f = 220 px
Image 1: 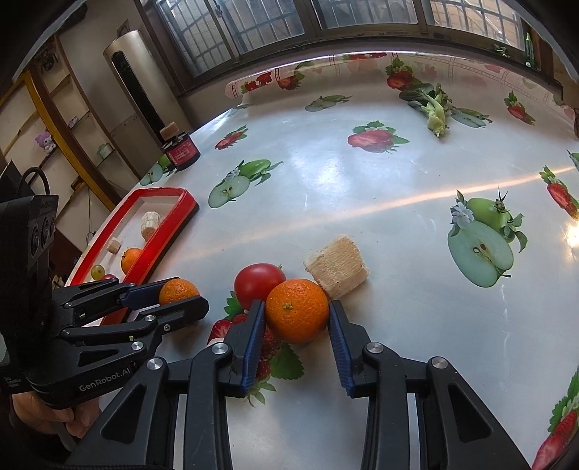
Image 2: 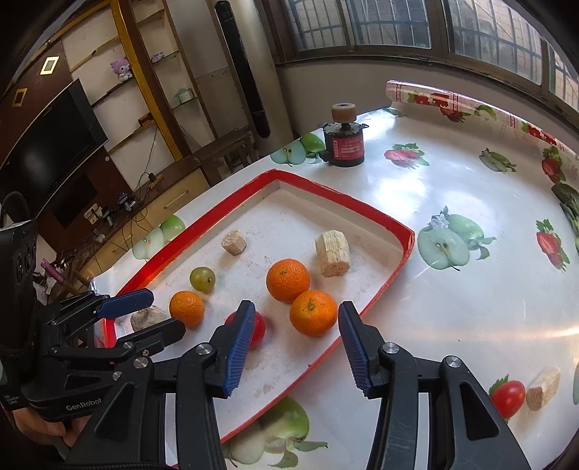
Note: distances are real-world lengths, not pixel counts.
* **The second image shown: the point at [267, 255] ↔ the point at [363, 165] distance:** 20.1 cm
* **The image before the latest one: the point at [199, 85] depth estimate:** 137.4 cm
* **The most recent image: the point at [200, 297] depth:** 21.3 cm
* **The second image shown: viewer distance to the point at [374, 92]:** 112.6 cm
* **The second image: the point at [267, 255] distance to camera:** 23.0 cm
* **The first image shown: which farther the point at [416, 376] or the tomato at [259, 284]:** The tomato at [259, 284]
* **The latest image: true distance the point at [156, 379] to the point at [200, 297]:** 15.9 cm
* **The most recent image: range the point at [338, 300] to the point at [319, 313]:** 3.7 cm
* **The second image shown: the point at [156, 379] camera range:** 6.1 cm
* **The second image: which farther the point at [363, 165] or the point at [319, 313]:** The point at [363, 165]
